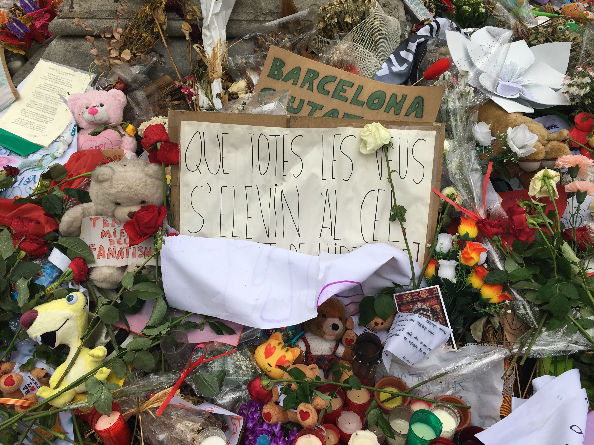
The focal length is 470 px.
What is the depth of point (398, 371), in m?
0.89
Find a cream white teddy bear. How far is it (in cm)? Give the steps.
Location: (117, 203)
Endpoints: (89, 277), (137, 159)
Size in the image = sqrt((137 - 89)^2 + (277 - 159)^2) = 127 px
Real size: about 24.6 cm
Distance from the camera = focal length * real size / size in the image = 470 * 24.6 / 127 = 91.0 cm
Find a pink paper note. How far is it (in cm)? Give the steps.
Location: (192, 334)
Endpoints: (114, 323), (240, 335)
Size in the image = sqrt((240 - 114)^2 + (335 - 323)^2) = 127 px
Real size: about 24.6 cm
Distance from the camera = focal length * real size / size in the image = 470 * 24.6 / 127 = 91.0 cm
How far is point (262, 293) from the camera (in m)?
0.89
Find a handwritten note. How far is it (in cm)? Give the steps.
Location: (113, 243)
Endpoints: (81, 226), (154, 263)
Size in the image = sqrt((154 - 81)^2 + (263 - 226)^2) = 82 px
Real size: about 16.1 cm
Distance from the camera = focal length * real size / size in the image = 470 * 16.1 / 82 = 92.3 cm
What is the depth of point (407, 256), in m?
0.92
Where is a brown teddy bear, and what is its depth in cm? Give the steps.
Location: (541, 145)
Endpoints: (479, 107), (553, 162)
Size in the image = sqrt((553 - 479)^2 + (162 - 107)^2) = 92 px
Real size: about 20.3 cm
Distance from the camera = focal length * real size / size in the image = 470 * 20.3 / 92 = 103.7 cm
